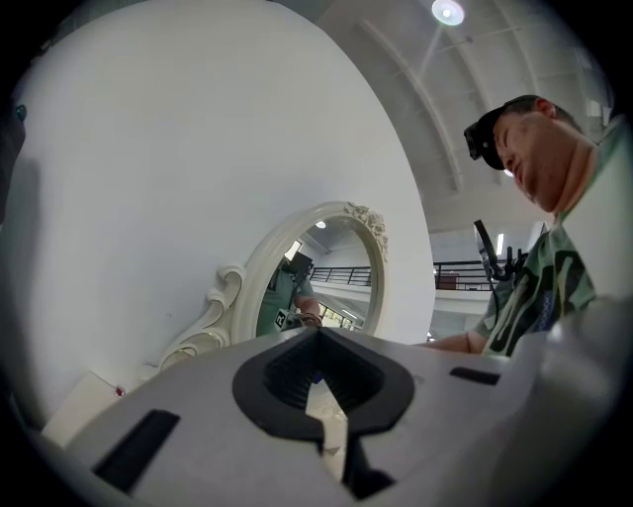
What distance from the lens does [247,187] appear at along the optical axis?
0.317 m

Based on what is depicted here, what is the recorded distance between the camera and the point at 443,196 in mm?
3843

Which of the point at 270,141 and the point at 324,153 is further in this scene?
the point at 324,153

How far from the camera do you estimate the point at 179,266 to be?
227 mm

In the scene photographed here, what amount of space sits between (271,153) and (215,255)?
0.300m

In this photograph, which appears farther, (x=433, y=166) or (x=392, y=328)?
(x=433, y=166)

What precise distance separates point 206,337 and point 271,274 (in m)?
0.179

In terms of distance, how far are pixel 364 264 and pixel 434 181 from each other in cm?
523.1

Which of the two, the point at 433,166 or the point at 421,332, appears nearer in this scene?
the point at 421,332

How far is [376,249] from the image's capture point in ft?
1.857

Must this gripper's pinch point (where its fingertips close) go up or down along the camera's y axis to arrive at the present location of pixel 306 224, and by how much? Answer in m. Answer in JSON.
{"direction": "up", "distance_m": 0.125}

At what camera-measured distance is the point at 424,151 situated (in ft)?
10.746

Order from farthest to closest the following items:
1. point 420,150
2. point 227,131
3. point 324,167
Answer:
point 420,150 → point 324,167 → point 227,131

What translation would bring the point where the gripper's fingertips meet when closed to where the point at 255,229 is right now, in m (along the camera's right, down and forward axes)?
(-0.149, -0.108, 0.217)

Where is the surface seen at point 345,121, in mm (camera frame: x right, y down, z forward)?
(140, -642, 582)

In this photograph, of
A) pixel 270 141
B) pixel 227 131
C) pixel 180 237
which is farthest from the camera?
pixel 270 141

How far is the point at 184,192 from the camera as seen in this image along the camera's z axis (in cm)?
23.2

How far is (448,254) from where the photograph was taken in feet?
15.625

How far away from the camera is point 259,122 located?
0.330 meters

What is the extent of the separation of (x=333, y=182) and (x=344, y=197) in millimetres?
67

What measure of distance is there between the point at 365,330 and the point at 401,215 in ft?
2.346

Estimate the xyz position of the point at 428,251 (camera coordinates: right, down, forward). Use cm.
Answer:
(115.3, -2.0, 133.3)

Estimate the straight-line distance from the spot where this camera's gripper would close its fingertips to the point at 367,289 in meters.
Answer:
0.552

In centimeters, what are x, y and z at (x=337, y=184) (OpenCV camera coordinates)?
(7.4, -24.4, 50.3)

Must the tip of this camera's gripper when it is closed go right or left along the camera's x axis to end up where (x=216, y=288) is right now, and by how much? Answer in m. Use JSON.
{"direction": "left", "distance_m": 0.211}

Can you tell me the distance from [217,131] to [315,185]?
309mm

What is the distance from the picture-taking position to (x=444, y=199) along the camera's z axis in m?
3.878
